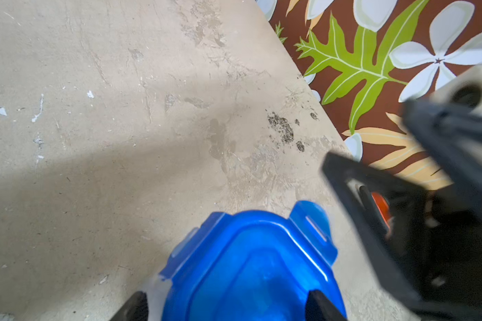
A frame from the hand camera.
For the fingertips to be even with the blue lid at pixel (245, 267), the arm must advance 0.6 cm.
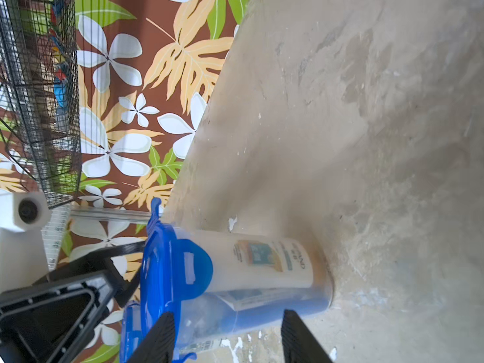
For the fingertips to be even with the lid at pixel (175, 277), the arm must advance 3.2 cm.
